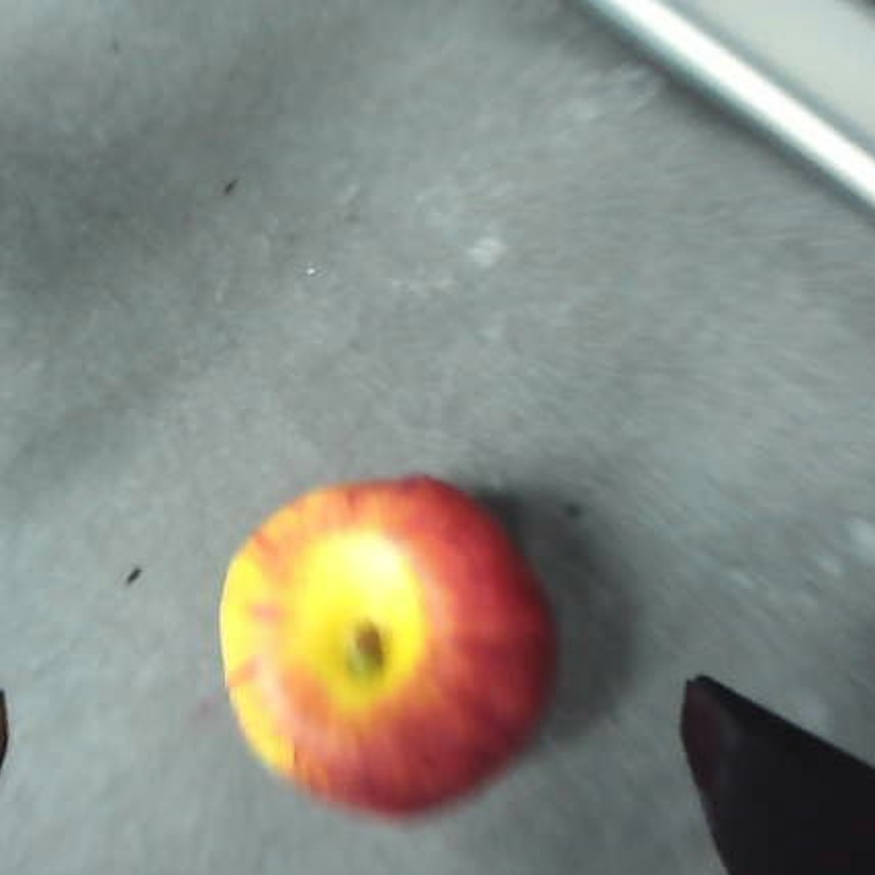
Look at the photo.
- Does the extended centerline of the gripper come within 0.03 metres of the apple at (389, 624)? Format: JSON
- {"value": true}
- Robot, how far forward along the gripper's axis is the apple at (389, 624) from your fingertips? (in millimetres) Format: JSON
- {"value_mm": 52}
